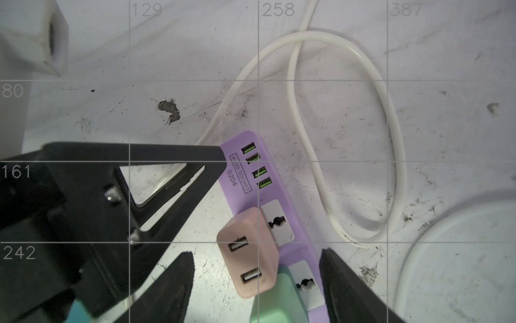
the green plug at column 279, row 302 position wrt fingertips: Right 0.02m, down 0.03m, back 0.00m
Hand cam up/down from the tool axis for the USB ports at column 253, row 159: Up
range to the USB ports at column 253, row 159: 0.16m
